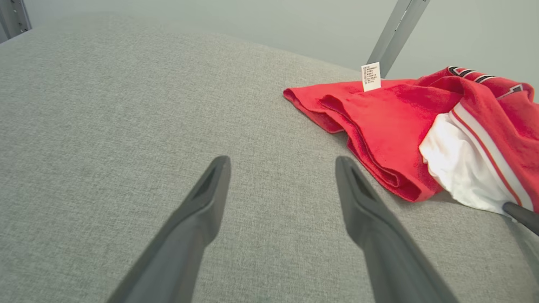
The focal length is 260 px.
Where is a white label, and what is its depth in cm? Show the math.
Pixel: (370, 70)
Endpoints: (369, 63), (372, 89)
Size in the image = sqrt((372 - 369)^2 + (89 - 63)^2) = 26 px
Actual size ≈ 3.1 cm
Distance from the camera = focal length * actual size / size in the image = 260 * 3.1 / 26 = 31.0 cm
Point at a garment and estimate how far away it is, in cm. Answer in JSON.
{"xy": [495, 133], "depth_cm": 25.0}
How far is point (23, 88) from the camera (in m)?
0.232
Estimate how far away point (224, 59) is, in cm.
34.7
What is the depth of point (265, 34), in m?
0.703
